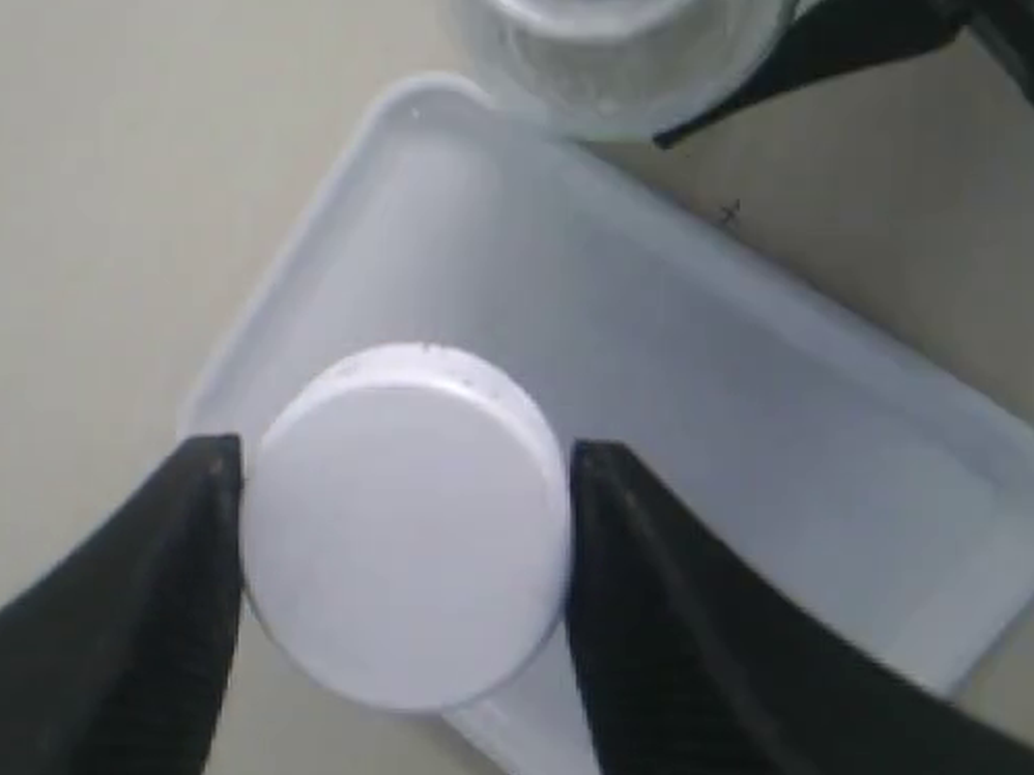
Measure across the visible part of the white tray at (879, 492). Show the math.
Real size ≈ 25.6 cm
Edges: (292, 238), (985, 649)
Size in the image = √((985 − 292)² + (649 − 238)²) = 806 px
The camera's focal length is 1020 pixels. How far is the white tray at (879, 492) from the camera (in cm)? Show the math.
Depth = focal length × real size ÷ size in the image = 1020 × 25.6 ÷ 806 = 32.4 cm
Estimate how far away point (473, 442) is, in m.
0.107
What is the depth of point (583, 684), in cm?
7.1
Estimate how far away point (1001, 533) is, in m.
0.308
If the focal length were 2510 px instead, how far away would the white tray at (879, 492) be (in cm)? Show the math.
Depth = focal length × real size ÷ size in the image = 2510 × 25.6 ÷ 806 = 79.7 cm
